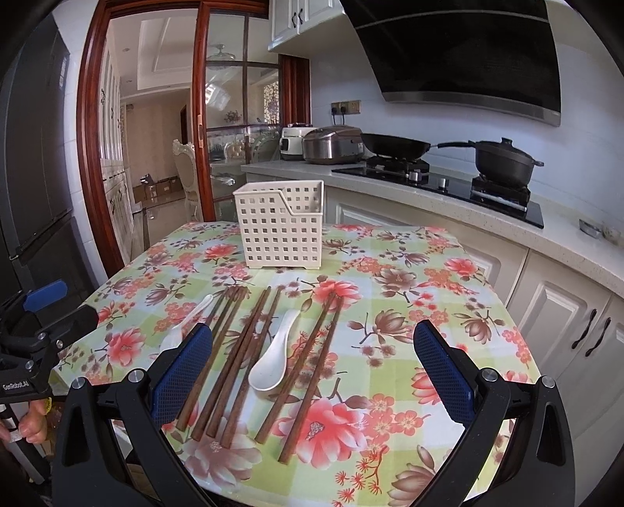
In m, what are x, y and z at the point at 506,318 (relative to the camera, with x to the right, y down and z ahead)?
(0.314, 0.099, 0.290)

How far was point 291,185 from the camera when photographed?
0.446 metres

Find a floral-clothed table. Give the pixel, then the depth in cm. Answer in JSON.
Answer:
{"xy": [410, 273], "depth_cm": 42.4}

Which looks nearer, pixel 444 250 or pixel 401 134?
pixel 444 250

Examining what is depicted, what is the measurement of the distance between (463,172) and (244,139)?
142.4 cm

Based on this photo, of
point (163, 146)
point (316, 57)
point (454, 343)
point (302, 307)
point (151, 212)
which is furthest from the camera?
point (163, 146)

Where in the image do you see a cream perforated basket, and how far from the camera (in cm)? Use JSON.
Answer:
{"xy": [281, 230], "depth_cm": 41.0}

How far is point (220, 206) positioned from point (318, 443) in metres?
1.652

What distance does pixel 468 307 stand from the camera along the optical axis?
1.075 ft

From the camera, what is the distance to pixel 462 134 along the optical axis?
88.1 cm

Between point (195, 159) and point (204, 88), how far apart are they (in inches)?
19.28

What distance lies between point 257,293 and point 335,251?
7.80 inches

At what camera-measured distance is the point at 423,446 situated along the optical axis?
15.6 cm

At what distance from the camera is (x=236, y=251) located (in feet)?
1.709

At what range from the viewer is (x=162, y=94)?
346.5cm

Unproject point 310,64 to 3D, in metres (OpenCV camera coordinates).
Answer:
(-0.025, -1.491, 1.420)

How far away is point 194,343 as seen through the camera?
3.57 inches

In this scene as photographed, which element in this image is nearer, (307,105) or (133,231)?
(307,105)

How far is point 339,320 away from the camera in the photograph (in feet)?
1.059
